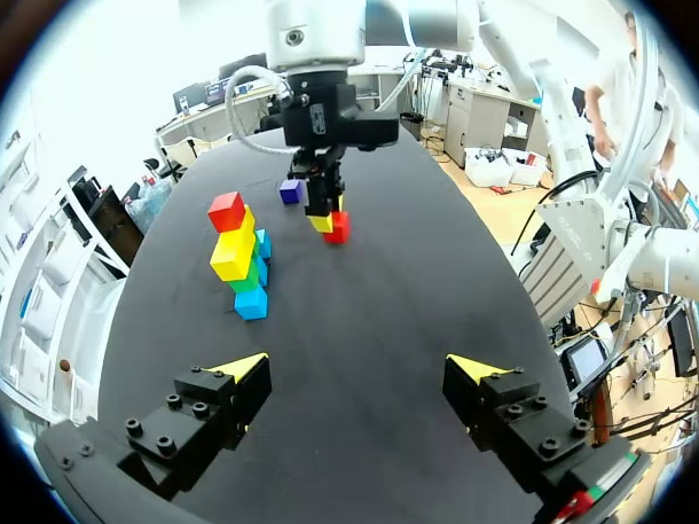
In camera coordinates, the purple cube at (289,190) has a depth of 15.3 inches.
The point at (406,68) is at a depth of 74.3 inches.
The point at (376,102) has a depth from the camera of 96.8 inches.
The Euclidean distance from the purple cube at (289,190) to the point at (317,454) measures 14.9 inches.
